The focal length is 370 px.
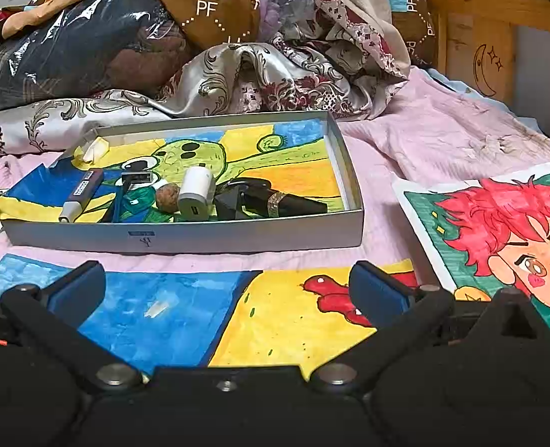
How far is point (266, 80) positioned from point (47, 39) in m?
0.382

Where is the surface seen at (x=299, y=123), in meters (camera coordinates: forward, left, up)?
(0.528, -0.037, 0.145)

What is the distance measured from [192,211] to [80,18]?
441mm

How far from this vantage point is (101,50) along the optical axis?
51.4cm

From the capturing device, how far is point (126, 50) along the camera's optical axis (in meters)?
0.528

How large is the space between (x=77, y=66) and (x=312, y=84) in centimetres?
38.8

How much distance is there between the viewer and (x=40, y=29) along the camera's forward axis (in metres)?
0.498

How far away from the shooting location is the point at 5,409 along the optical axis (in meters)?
0.039

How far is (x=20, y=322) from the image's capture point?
66mm

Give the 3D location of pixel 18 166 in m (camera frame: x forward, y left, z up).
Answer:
(0.471, 0.393, 0.081)

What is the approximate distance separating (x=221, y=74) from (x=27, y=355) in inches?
21.01

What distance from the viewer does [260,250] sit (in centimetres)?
33.0

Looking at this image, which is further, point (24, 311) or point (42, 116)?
point (42, 116)

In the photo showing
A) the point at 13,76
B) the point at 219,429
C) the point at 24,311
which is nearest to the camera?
the point at 219,429

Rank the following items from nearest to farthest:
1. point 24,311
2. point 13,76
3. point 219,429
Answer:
1. point 219,429
2. point 24,311
3. point 13,76

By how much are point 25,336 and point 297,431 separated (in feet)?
0.198

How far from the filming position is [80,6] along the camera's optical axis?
0.501m

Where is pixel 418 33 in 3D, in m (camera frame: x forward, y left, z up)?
(0.727, -0.340, 0.420)

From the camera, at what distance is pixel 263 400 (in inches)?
2.05

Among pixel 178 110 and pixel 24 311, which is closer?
pixel 24 311

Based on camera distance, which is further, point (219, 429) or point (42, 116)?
point (42, 116)

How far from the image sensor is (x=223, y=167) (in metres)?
0.449

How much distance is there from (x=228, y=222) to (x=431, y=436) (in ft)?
0.903
